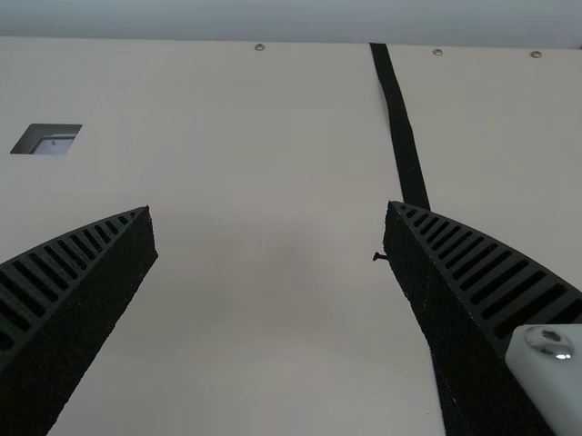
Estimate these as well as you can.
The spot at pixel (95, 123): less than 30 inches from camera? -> yep
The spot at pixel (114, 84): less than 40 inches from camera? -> yep
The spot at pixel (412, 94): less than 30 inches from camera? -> yep
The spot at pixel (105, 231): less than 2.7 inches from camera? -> nope
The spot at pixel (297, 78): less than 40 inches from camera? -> yep
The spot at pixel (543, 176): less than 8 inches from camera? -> nope
